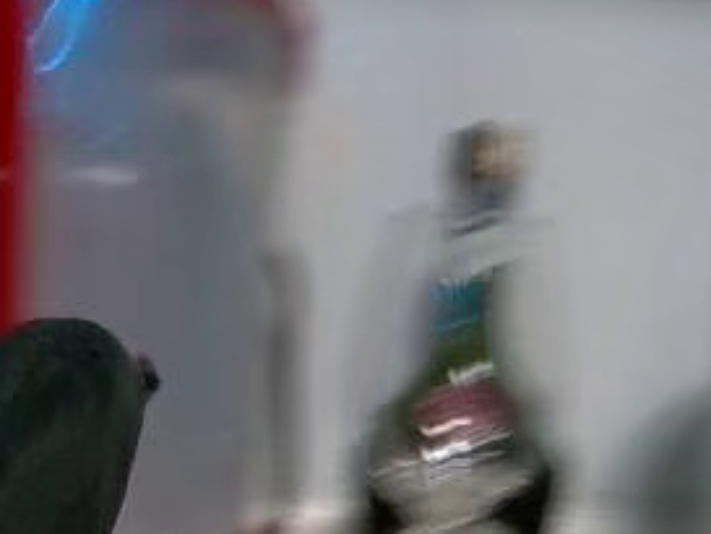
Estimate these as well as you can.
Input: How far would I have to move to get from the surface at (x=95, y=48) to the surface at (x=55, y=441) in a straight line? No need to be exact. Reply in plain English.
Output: 11 inches or so.
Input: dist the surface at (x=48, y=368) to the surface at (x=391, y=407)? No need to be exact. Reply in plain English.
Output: approx 14 inches
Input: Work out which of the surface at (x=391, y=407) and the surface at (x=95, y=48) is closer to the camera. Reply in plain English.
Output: The surface at (x=95, y=48) is the nearer one.
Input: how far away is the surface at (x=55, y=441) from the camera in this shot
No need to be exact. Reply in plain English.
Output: The surface at (x=55, y=441) sits about 3 inches away.
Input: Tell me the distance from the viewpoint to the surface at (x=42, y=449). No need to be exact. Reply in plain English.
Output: Around 3 inches.
